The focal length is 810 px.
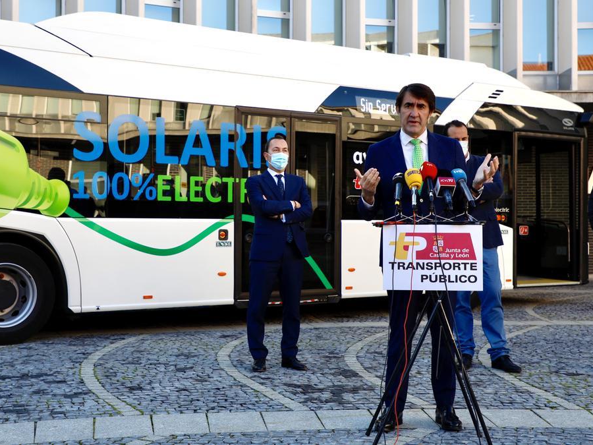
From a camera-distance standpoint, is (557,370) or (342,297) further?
(342,297)

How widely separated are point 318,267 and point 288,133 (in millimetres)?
1631

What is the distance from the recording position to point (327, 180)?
9.87 metres

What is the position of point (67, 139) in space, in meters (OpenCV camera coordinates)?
(-2.30, -0.84, 8.16)

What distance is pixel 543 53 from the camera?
19689mm

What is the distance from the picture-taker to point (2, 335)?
25.7 ft

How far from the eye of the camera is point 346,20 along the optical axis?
18.9 meters

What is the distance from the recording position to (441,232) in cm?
423

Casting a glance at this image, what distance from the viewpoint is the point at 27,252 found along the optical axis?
7957mm

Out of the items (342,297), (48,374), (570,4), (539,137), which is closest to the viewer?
(48,374)

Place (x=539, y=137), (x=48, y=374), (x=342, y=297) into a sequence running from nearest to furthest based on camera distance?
(x=48, y=374) → (x=342, y=297) → (x=539, y=137)

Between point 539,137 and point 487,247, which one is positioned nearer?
point 487,247

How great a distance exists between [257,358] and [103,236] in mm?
2619

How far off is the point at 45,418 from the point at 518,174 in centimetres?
823

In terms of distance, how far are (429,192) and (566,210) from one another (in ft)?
27.8

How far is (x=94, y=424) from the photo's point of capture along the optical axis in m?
4.74

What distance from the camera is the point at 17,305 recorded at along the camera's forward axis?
316 inches

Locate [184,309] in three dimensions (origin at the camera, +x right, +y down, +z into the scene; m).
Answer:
(-1.56, 1.21, 11.27)

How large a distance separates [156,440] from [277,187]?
2886 millimetres

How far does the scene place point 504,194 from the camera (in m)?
11.1

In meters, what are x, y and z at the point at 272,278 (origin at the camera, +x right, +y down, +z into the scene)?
(-0.20, 0.47, 6.76)

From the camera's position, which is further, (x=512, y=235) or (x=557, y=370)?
(x=512, y=235)

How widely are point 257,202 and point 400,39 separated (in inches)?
531
